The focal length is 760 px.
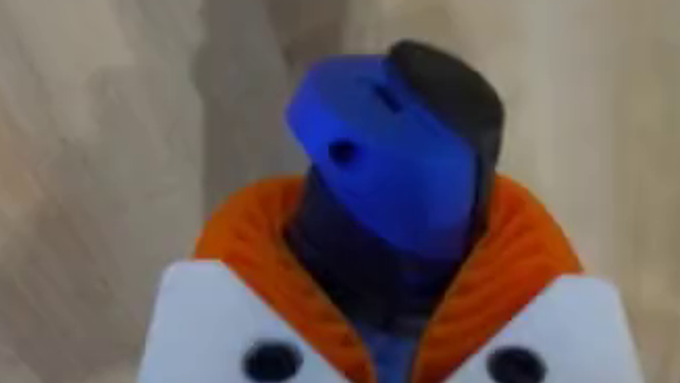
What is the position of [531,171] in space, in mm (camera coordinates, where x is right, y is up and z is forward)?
(88, 9, 347)

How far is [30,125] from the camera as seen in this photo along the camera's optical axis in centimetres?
26.2

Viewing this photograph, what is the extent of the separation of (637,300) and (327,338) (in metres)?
0.339

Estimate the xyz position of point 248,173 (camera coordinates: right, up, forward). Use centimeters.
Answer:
(-3.6, 0.7, 30.0)

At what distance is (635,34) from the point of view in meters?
0.323

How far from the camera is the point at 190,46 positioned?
26.4cm

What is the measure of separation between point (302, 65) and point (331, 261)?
0.134m

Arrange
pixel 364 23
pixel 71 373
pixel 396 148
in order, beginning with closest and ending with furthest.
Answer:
pixel 396 148 < pixel 364 23 < pixel 71 373

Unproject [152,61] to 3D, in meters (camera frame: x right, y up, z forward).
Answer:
(-0.064, 0.045, 0.263)

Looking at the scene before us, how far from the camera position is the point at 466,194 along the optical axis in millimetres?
156

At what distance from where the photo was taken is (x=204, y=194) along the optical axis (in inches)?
11.76

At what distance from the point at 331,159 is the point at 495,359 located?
5.3 centimetres

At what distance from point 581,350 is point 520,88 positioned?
0.206 metres

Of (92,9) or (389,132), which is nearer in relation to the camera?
(389,132)

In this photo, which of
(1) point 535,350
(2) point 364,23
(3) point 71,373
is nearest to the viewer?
(1) point 535,350

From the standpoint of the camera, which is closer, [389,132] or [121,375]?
[389,132]

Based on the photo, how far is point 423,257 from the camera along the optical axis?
0.158 m

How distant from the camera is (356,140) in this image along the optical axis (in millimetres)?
153

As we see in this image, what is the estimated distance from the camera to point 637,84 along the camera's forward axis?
338 mm

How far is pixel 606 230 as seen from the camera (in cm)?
38.6

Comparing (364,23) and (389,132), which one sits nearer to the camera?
(389,132)

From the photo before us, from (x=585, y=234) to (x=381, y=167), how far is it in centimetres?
26.0

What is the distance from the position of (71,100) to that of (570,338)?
19.3 cm
